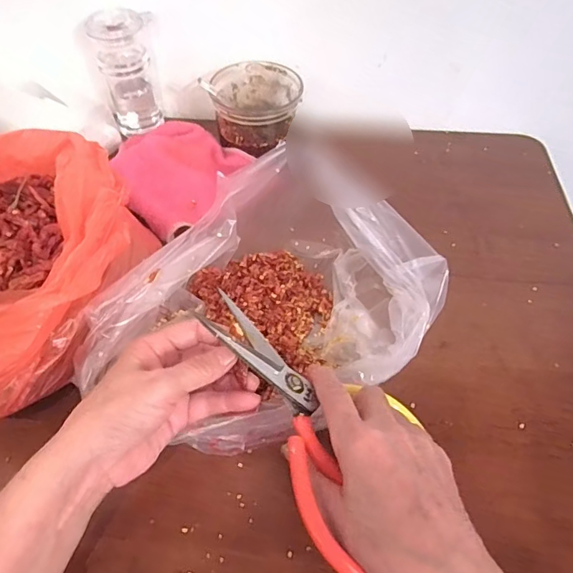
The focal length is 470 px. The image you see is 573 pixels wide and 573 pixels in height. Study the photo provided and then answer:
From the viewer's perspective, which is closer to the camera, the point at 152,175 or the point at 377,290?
the point at 377,290

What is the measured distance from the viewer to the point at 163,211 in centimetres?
48.0

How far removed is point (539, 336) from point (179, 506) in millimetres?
339

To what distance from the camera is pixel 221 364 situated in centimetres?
31.4

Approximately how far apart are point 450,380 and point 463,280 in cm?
10.8

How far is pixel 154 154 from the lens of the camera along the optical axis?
50.9cm

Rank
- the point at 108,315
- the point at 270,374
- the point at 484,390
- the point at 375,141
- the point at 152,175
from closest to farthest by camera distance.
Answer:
1. the point at 270,374
2. the point at 108,315
3. the point at 484,390
4. the point at 152,175
5. the point at 375,141

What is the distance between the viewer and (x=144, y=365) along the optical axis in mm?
298

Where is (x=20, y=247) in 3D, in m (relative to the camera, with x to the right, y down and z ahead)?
(-0.227, -0.033, 0.399)

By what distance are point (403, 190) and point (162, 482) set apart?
395 mm

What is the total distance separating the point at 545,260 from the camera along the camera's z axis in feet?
1.55

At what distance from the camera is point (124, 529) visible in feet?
1.06

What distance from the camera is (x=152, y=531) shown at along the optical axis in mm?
323

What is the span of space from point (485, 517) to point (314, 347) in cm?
17.8

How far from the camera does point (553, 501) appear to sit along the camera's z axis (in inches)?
13.42

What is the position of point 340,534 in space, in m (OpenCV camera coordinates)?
(0.029, 0.134, 0.253)

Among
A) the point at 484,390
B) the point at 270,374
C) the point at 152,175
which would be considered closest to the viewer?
the point at 270,374

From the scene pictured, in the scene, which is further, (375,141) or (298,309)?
(375,141)

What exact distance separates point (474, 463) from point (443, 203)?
290mm

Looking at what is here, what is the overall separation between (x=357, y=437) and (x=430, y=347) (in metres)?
0.18

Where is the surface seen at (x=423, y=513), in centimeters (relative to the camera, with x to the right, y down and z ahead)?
(7.0, 11.6, 24.0)

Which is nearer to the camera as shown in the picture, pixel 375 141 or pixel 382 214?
pixel 382 214

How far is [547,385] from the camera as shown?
396mm
